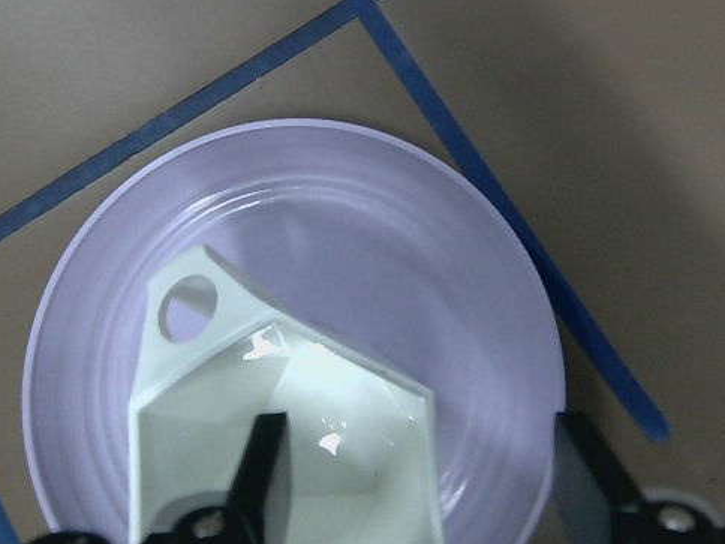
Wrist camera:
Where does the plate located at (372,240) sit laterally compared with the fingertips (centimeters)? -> 1.3 centimetres left
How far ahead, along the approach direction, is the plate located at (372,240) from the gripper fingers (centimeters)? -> 12.4 centimetres
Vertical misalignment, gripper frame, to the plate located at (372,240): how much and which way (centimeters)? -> 2.5 centimetres up
